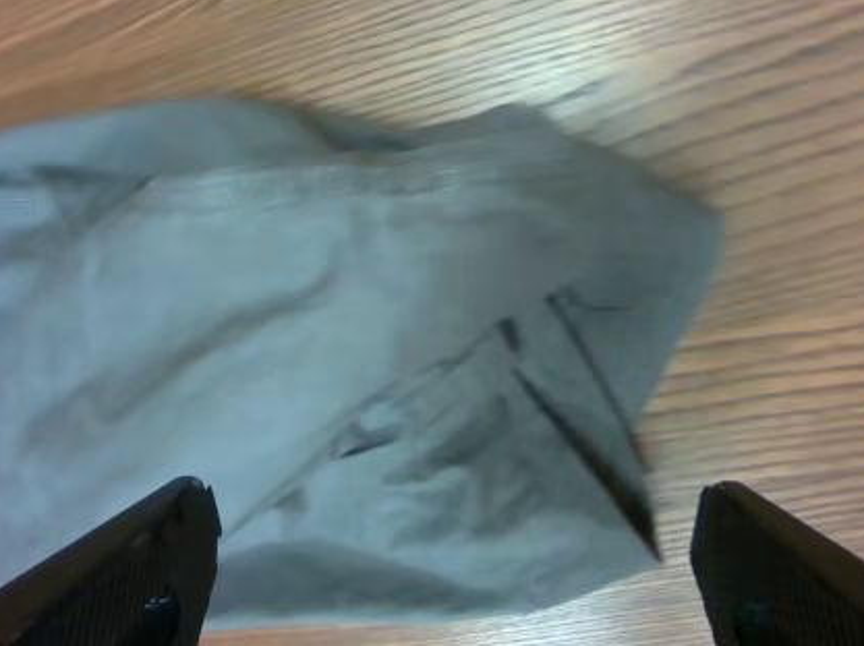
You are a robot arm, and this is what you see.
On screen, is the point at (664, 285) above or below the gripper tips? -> above
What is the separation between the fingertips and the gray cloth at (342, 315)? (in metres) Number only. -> 0.100
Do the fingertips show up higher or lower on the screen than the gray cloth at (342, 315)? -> lower
